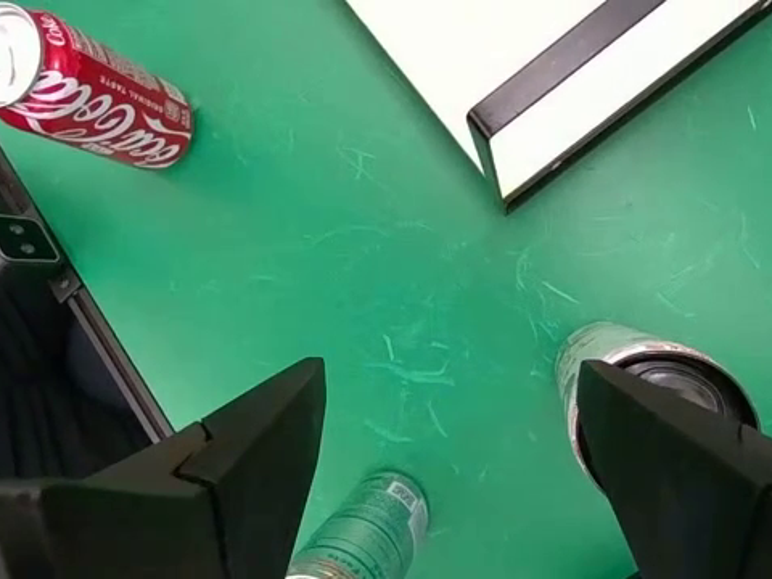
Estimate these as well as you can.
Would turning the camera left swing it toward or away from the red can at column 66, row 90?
Toward
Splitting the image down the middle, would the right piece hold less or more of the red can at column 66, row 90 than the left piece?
Less
